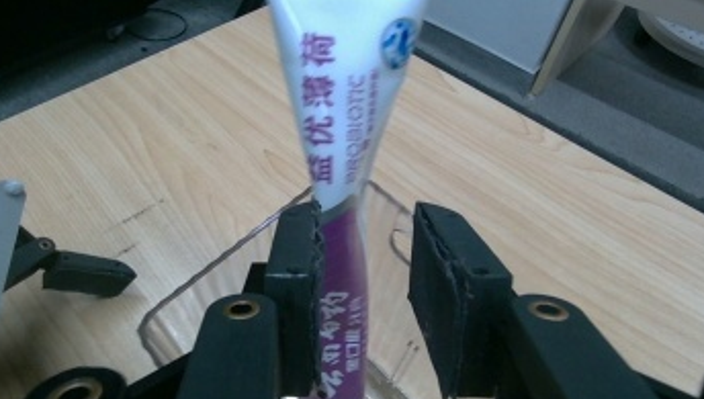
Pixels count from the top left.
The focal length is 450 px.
Find the depth of the spot at (688, 56). In metres, please. A rough figure will do.
1.41 m
Does the gap between the lens and the tube at (342, 127) exceed 0.2 m?
No
Distance of the table at (150, 140) from the lens? In metres, please. A rough figure will do.
0.33 m
Where along the depth axis is the spot at (260, 207), counting from the camera? In metres, please. A rough figure will do.
0.29 m
